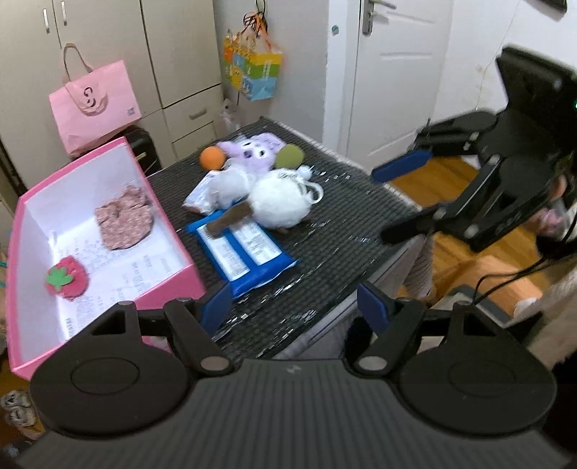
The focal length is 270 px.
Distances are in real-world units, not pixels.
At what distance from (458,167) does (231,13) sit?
5.264ft

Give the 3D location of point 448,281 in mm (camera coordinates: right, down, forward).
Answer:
(439, 166, 649)

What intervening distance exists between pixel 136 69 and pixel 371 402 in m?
1.207

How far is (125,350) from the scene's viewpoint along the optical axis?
0.054 m

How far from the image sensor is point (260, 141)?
0.425m

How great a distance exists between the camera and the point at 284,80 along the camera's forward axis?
0.922m

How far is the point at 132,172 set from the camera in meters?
0.369

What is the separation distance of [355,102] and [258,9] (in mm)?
538

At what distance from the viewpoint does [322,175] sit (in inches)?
16.56

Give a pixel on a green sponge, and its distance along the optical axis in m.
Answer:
(289,156), 0.403 m

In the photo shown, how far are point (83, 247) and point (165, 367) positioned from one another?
0.394 meters

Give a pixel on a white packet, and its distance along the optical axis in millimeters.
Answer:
[202,195], 368 millimeters

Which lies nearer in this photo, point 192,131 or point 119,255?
point 119,255

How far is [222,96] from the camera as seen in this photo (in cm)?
126.0

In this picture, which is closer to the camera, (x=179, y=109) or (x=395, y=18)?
(x=395, y=18)

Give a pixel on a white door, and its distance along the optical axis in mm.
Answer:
[393, 72], 970 mm

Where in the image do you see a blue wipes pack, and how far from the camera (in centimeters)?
(245, 253), 30.9 centimeters

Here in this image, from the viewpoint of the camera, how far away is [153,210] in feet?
1.165

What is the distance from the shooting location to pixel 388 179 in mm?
233

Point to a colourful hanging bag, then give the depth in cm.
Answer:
(254,69), 82.9 cm

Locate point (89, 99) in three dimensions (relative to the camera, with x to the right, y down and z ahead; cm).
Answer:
(-70.7, -42.9, 66.7)

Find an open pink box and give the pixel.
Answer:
(170, 233)

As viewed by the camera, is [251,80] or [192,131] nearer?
[251,80]
